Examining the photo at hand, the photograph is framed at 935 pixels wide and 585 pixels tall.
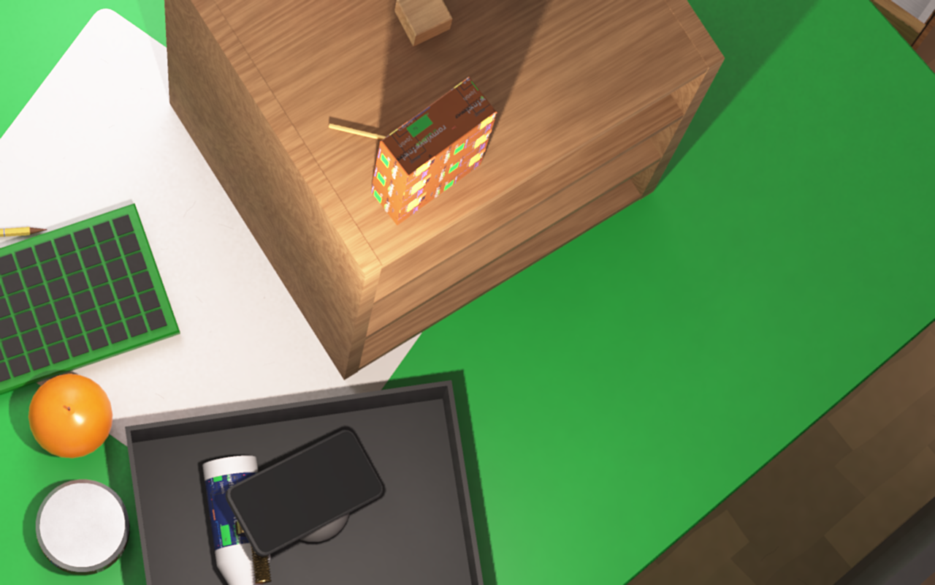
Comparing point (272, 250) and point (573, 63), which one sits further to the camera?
point (272, 250)

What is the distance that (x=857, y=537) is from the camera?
4.285m

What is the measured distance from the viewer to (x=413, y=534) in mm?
3294

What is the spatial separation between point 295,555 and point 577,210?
416 millimetres

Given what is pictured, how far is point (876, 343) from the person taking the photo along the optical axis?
3364mm

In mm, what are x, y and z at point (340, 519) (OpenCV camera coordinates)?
(-116, 207, 3240)

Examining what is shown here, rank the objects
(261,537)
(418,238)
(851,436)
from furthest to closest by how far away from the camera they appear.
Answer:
(851,436), (261,537), (418,238)

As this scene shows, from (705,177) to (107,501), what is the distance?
0.646 metres

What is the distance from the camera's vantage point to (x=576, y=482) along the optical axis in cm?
331.7

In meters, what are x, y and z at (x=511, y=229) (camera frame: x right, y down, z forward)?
(0.040, -0.056, 3.184)

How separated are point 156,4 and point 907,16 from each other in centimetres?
76.6

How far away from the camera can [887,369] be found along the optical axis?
4.328 metres

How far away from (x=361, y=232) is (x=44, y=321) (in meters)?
0.542

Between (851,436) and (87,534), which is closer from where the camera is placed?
(87,534)

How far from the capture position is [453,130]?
2.699 metres

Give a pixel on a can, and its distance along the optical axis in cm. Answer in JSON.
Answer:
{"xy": [82, 527], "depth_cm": 324.2}

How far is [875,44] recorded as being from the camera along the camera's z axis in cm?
342.2

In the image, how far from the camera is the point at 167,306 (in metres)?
3.309
